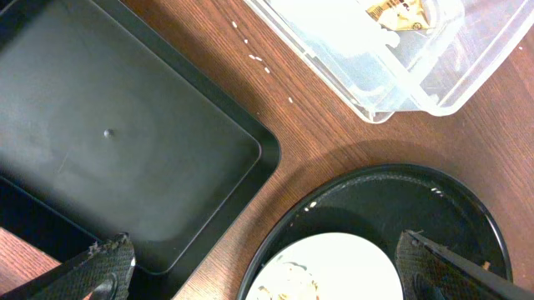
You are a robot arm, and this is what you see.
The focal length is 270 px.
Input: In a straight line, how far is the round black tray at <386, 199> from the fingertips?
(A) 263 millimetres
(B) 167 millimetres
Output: A
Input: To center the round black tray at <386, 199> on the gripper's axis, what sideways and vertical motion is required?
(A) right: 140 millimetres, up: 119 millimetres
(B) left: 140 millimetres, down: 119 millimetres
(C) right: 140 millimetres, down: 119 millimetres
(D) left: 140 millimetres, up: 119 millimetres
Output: C
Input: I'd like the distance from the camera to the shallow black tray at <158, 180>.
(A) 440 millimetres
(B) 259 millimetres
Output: B
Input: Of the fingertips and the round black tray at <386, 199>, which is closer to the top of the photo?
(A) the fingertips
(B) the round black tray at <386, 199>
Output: B
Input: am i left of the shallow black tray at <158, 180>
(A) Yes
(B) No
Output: B
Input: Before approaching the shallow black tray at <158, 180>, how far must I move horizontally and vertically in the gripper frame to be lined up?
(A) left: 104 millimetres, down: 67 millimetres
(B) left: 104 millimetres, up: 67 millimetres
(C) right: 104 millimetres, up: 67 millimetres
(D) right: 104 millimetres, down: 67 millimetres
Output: A
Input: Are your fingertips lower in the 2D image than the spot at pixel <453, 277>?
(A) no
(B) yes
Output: A
